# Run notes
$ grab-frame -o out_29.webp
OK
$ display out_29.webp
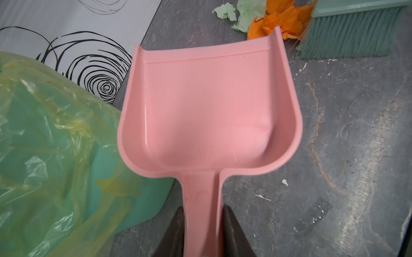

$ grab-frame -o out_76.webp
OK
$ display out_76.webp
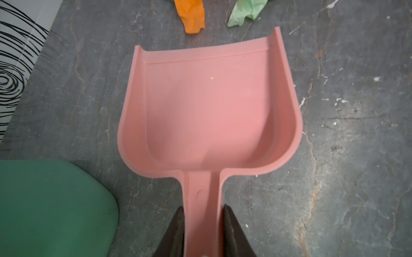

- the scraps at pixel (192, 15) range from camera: 227 mm
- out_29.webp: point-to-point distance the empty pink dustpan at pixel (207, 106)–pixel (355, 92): 261 mm
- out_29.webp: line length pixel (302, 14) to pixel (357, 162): 264 mm
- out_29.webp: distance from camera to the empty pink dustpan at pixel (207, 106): 139 mm
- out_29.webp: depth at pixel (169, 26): 483 mm
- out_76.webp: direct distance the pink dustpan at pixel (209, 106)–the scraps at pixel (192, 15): 175 mm
